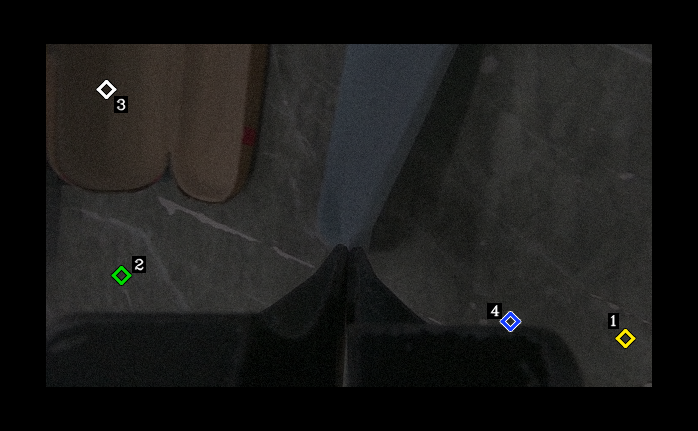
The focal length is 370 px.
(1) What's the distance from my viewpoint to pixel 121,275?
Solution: 307 millimeters
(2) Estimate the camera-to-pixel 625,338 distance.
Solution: 135 millimeters
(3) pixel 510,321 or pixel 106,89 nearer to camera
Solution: pixel 510,321
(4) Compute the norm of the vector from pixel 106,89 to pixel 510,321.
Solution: 241 millimeters
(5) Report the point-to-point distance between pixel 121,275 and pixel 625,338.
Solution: 338 millimeters
